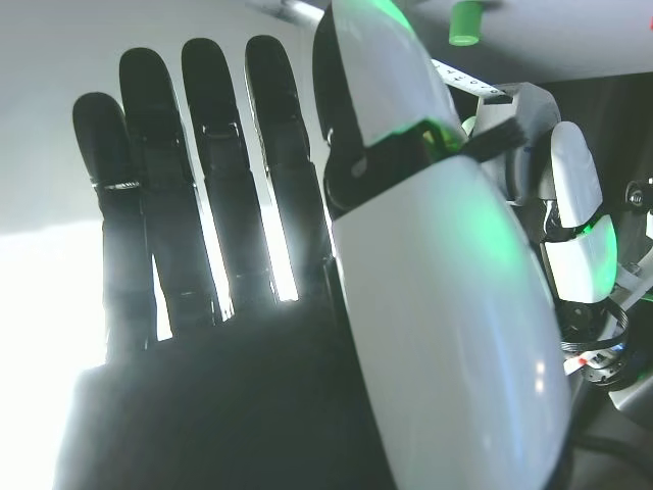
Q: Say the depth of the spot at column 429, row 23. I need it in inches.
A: 15.4
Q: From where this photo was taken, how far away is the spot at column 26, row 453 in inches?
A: 13.1
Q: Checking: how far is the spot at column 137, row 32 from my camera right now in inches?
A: 11.2
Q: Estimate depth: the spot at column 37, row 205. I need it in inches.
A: 11.0
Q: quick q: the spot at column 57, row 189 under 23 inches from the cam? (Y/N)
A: Y.
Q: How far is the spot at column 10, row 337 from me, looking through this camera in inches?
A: 11.7
